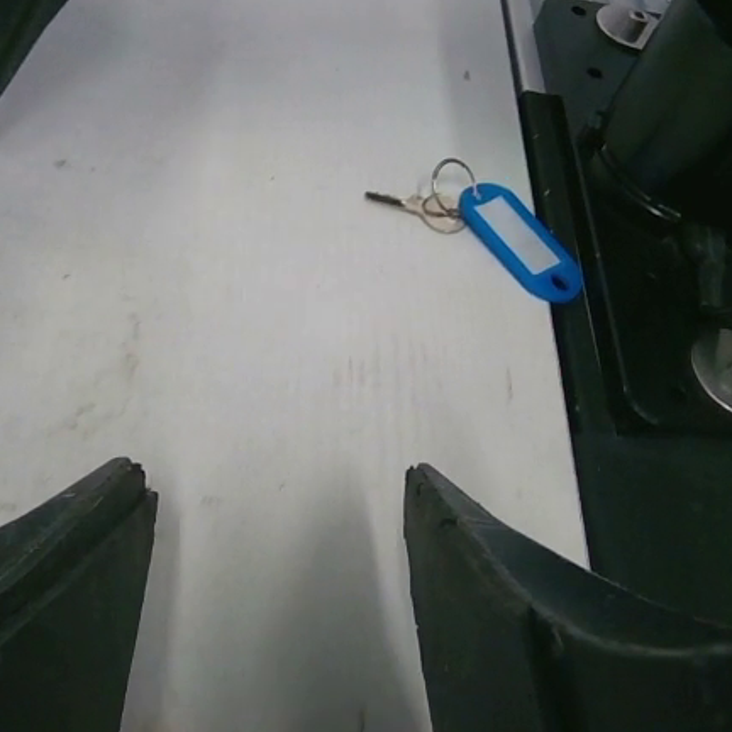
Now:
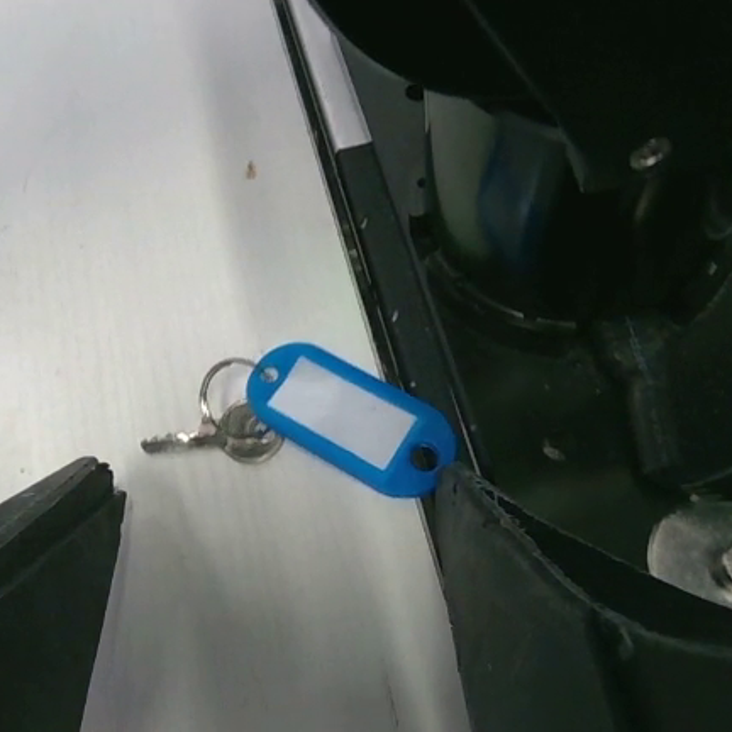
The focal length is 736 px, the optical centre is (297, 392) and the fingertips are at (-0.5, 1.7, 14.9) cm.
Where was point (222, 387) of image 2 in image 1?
[441, 180]
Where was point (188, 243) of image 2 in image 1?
[421, 98]
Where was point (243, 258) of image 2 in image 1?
[456, 121]
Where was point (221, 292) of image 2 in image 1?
[441, 133]
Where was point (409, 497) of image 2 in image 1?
[545, 299]
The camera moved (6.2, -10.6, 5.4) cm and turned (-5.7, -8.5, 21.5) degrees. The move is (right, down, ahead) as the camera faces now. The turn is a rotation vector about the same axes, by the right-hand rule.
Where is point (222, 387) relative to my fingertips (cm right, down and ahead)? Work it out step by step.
In image 1: (441, 180)
Lens distortion: small
With the camera's turn undone = (441, 180) rotated by (5.7, 8.5, -21.5) degrees = (454, 28)
Parallax in y = 28 − 387 = -359 px
Pixels from centre = 28 − 392 = -364 px
Depth = (focal length × move down − pixels from centre × move ahead) ÷ parallax = (736 × (-10.6) − (-364) × 5.4) ÷ (-359) = (-7801.6 − (-1965.6)) ÷ (-359) = -5836 ÷ (-359) = 16.3 cm
Right of the camera = (x − centre x) × depth ÷ focal length = (222 − 297) × 16.3 ÷ 736 = -1.7 cm
Down from the camera = (y − centre y) × depth ÷ focal length = (387 − 392) × 16.3 ÷ 736 = -0.1 cm
From the fingertips = (right, down, depth) − fingertips = (-1.7, -0.1, 16.3) − (-0.5, 1.7, 14.9) = (-1.2, -1.8, 1.4) cm
Between the fingers? no
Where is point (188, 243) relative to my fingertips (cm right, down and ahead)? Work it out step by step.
In image 1: (421, 98)
Lens distortion: small
With the camera's turn undone = (421, 98) rotated by (5.7, 8.5, -21.5) degrees = (402, -47)
Parallax in y = -47 − 243 = -290 px
Pixels from centre = -47 − 392 = -439 px
Depth = (focal length × move down − pixels from centre × move ahead) ÷ parallax = (736 × (-10.6) − (-439) × 5.4) ÷ (-290) = (-7801.6 − (-2370.6)) ÷ (-290) = -5431 ÷ (-290) = 18.7 cm
Right of the camera = (x − centre x) × depth ÷ focal length = (188 − 297) × 18.7 ÷ 736 = -2.8 cm
Down from the camera = (y − centre y) × depth ÷ focal length = (243 − 392) × 18.7 ÷ 736 = -3.8 cm
From the fingertips = (right, down, depth) − fingertips = (-2.8, -3.8, 18.7) − (-0.5, 1.7, 14.9) = (-2.3, -5.5, 3.8) cm
Between the fingers? no
